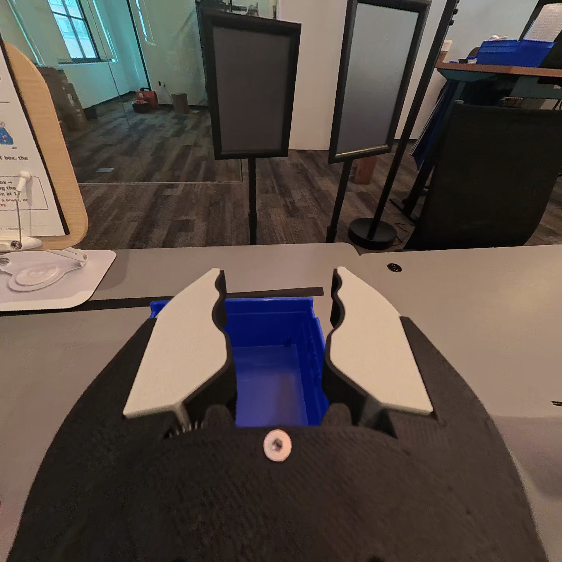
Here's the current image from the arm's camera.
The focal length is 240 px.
Question: Is the separation between the point at (142, 273) and the camera under 250 millimetres?
Answer: no

Question: Can you see whether the point at (455, 52) or the point at (172, 162) is farther from the camera?
Answer: the point at (455, 52)

Question: From the point at (19, 306), how far is the point at (142, 273) in mm? Don't use digits.
Answer: one hundred eighty-nine millimetres

Question: Could you check which is nearer to the camera, the point at (2, 554) or the point at (433, 308)?
Answer: the point at (2, 554)

Question: I'd like to know the distance between the point at (433, 308) and the point at (455, 52). (in mm) Don't use digits.
Answer: five thousand two hundred six millimetres

Question: Compute the depth of the point at (19, 306) in camera coordinates. (in mm) Don't use digits.
Answer: four hundred one millimetres

Question: camera to the point at (94, 354) distance pls
(in mm) Don't use digits.
Answer: three hundred fifty-three millimetres

